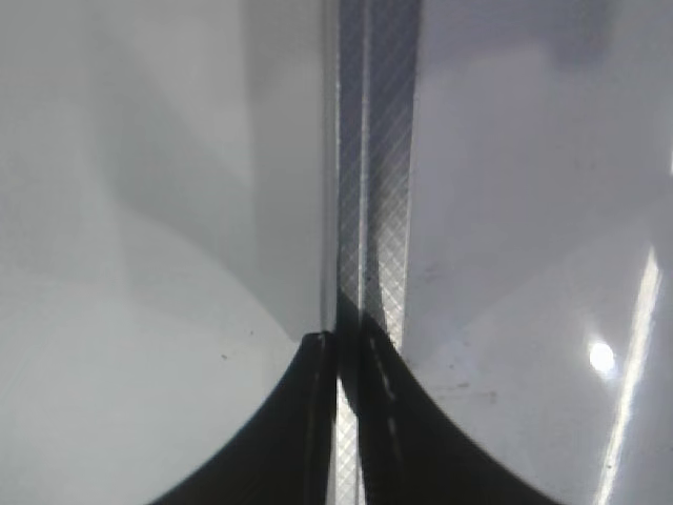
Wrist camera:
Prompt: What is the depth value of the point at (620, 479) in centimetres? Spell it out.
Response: Fifteen centimetres

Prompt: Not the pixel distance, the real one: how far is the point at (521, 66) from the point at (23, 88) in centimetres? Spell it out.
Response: Ten centimetres

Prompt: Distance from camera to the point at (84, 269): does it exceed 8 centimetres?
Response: Yes

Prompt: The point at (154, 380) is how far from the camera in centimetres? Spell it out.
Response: Twelve centimetres

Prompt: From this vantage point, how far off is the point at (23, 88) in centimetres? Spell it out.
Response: Ten centimetres

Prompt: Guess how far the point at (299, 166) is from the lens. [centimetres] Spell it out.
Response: Eleven centimetres

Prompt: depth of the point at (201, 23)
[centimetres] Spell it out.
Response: Ten centimetres

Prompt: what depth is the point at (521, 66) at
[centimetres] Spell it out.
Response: Eleven centimetres

